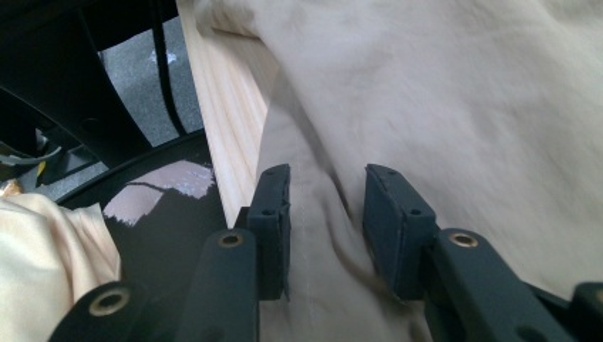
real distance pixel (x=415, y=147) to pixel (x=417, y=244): 2 inches.
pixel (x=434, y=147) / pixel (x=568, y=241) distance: 2 inches.
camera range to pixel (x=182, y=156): 11 inches.
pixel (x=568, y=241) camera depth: 3 inches.
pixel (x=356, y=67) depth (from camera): 6 inches.
